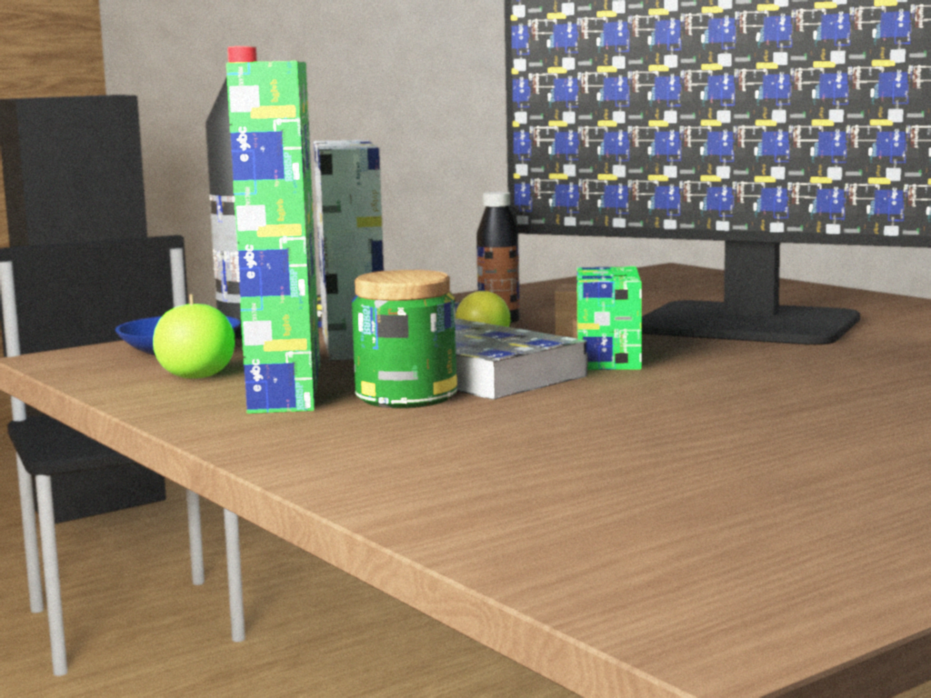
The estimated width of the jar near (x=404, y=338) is 0.3 ft.
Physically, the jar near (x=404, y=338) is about 0.4 ft in length.
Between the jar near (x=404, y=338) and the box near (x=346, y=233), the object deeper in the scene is the box.
